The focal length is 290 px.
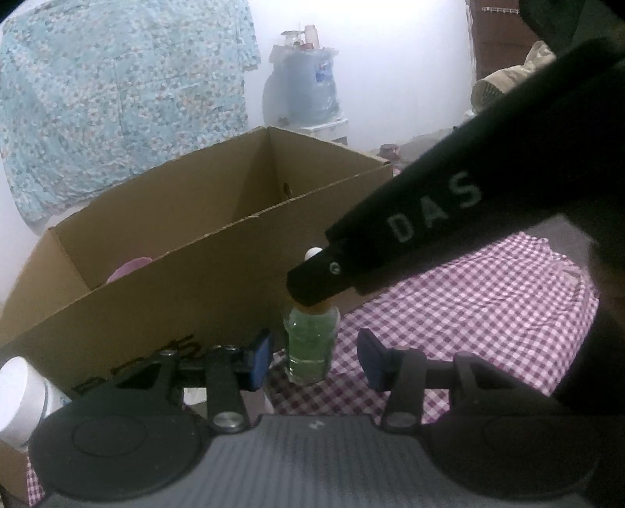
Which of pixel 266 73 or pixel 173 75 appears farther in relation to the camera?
pixel 266 73

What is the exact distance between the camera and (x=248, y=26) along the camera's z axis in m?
1.080

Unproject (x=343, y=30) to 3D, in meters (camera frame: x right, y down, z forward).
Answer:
(0.176, -1.432, 1.328)

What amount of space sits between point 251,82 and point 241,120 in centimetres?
21.5

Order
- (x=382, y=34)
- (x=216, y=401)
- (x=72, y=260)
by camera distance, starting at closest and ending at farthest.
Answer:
1. (x=216, y=401)
2. (x=72, y=260)
3. (x=382, y=34)

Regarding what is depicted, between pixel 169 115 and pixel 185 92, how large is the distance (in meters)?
0.132

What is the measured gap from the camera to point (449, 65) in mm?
1868

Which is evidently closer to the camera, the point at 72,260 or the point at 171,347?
the point at 171,347

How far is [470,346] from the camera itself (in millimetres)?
187

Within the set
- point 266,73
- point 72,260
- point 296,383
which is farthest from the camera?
point 266,73

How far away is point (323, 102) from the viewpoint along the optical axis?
1295 mm

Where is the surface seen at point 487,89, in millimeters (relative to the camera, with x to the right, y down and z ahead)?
(434, -451, 542)

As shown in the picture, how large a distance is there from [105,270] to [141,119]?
3.729ft

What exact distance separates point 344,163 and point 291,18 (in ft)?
5.187

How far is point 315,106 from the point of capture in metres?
1.303

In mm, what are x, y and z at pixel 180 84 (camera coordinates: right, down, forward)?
(-627, -864, 1071)

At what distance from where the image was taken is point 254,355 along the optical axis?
112 millimetres

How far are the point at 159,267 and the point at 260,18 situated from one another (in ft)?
5.307

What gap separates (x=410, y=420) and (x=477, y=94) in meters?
0.807

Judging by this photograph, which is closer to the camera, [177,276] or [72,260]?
[177,276]

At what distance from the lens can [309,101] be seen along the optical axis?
4.228 ft

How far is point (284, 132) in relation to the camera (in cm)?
29.7

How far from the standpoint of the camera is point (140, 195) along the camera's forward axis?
0.973 feet
